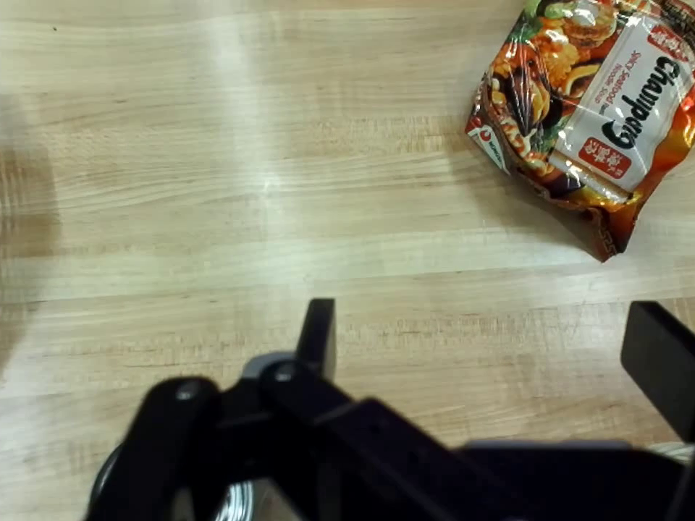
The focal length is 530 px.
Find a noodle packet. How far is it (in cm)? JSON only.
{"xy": [601, 80], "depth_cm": 31.4}
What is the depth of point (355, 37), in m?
0.355
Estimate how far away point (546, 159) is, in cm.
30.7
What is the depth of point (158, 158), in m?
0.330
